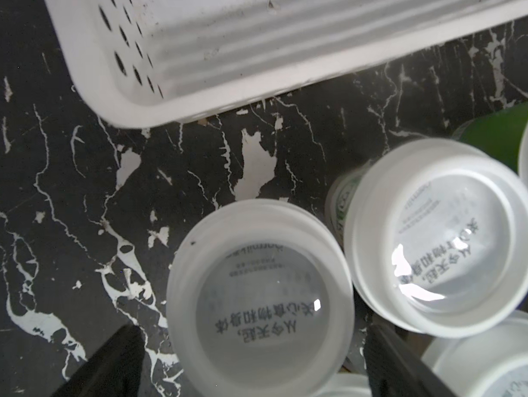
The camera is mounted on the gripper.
In gripper coordinates, the offset from the fingertips to the white perforated basket @ <203, 18> is 2.9 centimeters left, 8.9 centimeters up and 11.1 centimeters forward.
